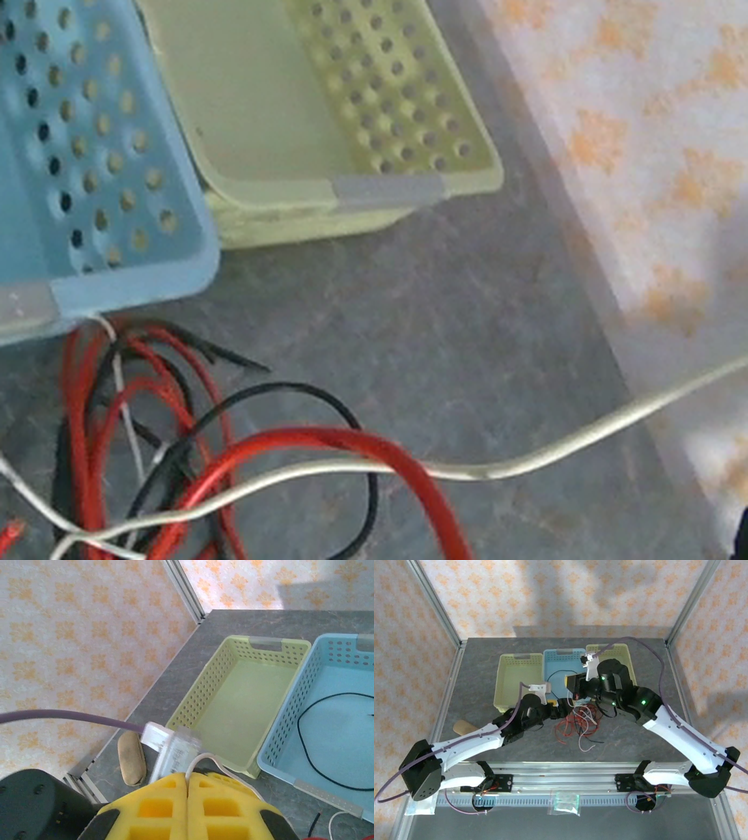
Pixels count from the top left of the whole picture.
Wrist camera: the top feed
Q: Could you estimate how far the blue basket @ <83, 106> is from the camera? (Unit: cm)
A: 29.4 centimeters
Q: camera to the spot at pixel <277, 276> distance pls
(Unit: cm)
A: 40.9 centimeters
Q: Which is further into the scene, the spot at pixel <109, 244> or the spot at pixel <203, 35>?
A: the spot at pixel <203, 35>
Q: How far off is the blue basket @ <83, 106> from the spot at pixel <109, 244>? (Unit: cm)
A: 5.1 centimeters
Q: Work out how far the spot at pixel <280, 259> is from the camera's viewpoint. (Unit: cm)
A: 41.6 centimeters
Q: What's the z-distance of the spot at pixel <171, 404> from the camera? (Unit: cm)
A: 32.9 centimeters
